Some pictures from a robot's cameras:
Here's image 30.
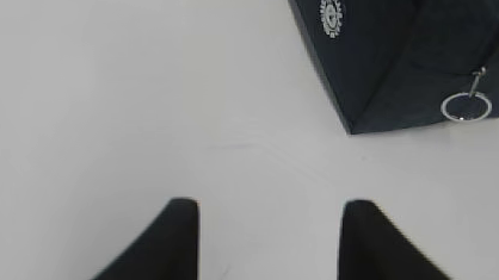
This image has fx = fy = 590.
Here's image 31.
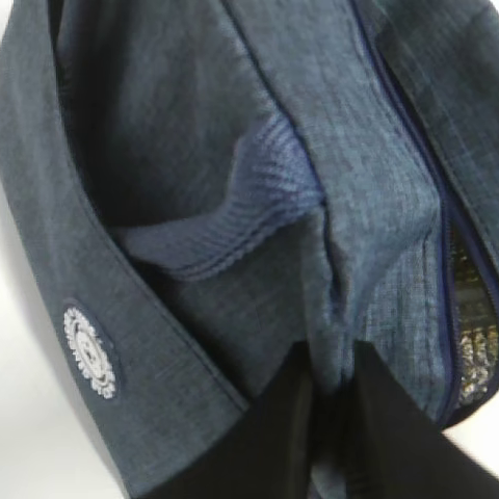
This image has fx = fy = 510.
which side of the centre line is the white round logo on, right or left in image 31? left
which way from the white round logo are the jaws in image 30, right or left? left
